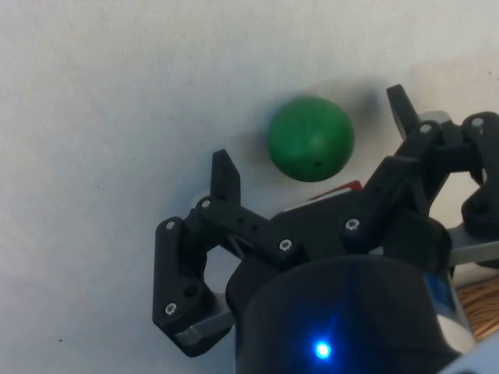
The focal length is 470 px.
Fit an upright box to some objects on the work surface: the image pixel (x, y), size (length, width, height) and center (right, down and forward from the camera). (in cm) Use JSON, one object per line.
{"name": "green ball", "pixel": [310, 139], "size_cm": [4.0, 3.4, 4.4], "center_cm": [3.0, -2.9, 24.0]}

